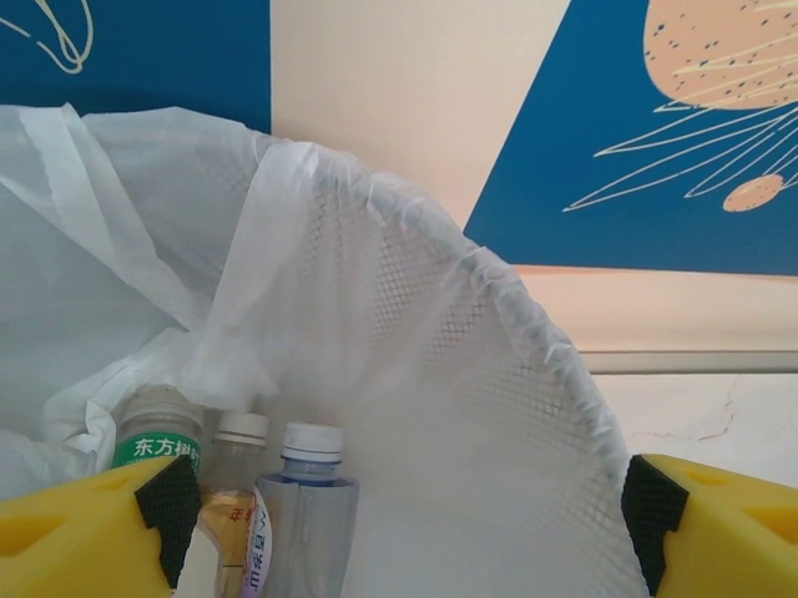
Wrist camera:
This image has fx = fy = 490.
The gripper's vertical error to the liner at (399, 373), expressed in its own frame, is 1.4 inches down.
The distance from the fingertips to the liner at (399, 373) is 3.8 inches.
